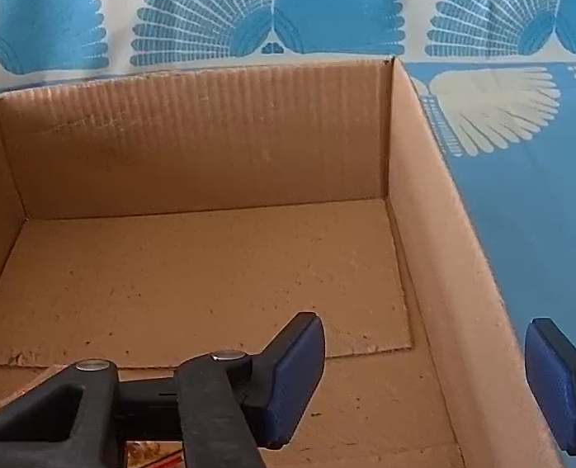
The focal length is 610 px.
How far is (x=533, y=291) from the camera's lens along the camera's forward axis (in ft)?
1.185

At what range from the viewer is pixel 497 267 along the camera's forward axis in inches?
15.06

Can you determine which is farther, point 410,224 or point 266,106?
point 266,106

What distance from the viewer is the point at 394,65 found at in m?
0.351

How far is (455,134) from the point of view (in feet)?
1.660

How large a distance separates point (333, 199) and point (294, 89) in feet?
0.276

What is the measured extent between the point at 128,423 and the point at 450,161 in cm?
42.2

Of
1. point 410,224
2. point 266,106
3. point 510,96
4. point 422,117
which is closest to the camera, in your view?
point 422,117

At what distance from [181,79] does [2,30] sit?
33.7 centimetres

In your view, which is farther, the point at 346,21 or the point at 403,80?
the point at 346,21

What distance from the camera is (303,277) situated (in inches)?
14.26

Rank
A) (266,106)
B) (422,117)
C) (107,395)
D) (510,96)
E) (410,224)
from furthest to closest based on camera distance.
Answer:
(510,96) → (266,106) → (410,224) → (422,117) → (107,395)

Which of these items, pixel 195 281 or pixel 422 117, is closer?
pixel 422 117

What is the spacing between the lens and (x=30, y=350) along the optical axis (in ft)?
1.105

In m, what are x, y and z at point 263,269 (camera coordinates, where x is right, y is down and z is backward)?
(-0.015, 0.021, -0.372)

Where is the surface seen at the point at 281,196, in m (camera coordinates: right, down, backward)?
(-0.004, -0.024, -0.408)

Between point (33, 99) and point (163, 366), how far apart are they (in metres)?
0.190

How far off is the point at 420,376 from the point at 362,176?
0.490ft

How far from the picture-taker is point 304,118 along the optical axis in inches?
14.62

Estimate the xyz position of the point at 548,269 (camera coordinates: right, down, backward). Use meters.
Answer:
(0.167, 0.025, -0.375)

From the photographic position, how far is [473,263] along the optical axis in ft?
0.701

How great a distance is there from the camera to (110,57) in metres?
0.587

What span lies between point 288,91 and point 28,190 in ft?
0.662
